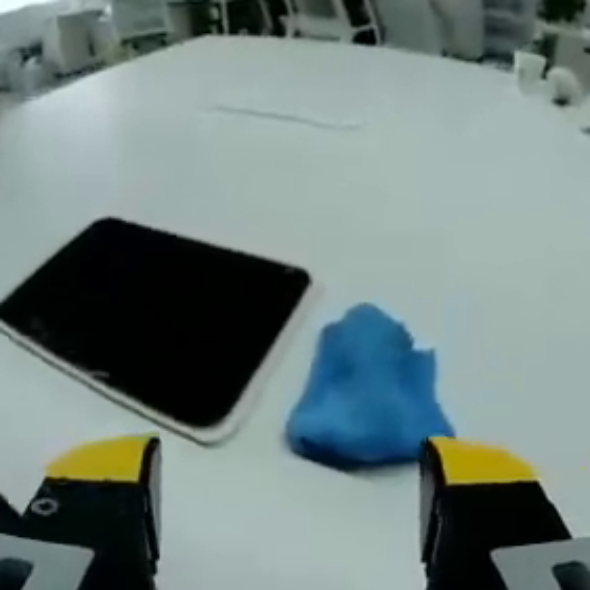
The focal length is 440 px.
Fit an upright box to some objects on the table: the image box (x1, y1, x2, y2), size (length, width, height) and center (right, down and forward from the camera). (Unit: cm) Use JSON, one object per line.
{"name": "blue cloth", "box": [286, 304, 454, 468], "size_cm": [9.0, 8.4, 3.0], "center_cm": [4.7, 5.6, 24.6]}

